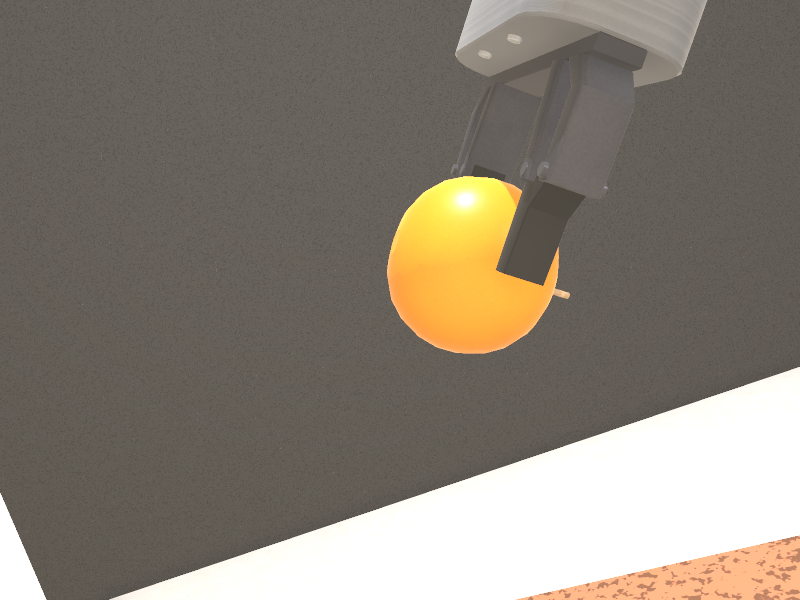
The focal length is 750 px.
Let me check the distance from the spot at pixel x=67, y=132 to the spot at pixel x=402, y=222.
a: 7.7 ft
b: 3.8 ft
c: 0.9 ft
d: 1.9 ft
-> a
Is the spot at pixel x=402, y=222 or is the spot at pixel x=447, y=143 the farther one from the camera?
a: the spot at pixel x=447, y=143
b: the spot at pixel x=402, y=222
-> a
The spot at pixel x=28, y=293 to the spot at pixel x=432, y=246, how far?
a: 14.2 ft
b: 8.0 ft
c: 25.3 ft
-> b
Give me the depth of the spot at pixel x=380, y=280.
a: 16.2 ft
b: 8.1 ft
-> b
